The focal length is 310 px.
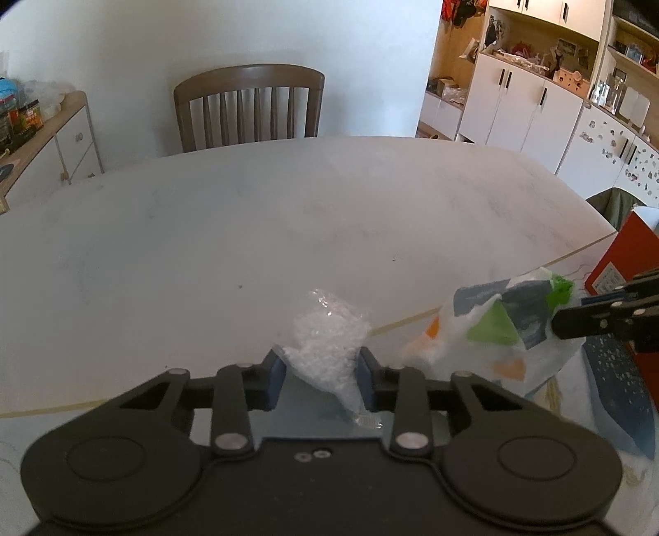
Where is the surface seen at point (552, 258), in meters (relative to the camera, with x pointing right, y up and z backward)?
(0.262, 0.025, -0.282)

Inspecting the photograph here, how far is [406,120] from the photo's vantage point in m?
1.190

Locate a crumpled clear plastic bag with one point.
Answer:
[330,342]

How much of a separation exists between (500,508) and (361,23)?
48.25 inches

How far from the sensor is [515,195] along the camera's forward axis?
372 mm

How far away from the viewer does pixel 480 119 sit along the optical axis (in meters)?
2.019

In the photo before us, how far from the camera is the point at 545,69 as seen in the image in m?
1.398

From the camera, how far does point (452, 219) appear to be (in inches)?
11.85

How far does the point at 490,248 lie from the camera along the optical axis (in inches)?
10.87

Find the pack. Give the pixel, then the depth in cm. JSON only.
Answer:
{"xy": [502, 330], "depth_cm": 13.3}

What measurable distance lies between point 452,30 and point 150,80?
283.8cm

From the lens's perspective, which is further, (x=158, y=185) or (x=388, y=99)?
(x=388, y=99)

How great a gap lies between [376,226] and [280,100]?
0.812 metres

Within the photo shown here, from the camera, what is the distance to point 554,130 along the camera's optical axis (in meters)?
1.455

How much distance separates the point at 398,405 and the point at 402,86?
1317 mm

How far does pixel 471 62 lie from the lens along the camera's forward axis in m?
1.939

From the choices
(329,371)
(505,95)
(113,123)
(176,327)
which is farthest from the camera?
(505,95)

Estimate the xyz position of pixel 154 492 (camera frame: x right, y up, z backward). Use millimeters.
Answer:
(-31, -39, -39)

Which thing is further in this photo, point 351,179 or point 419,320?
point 351,179
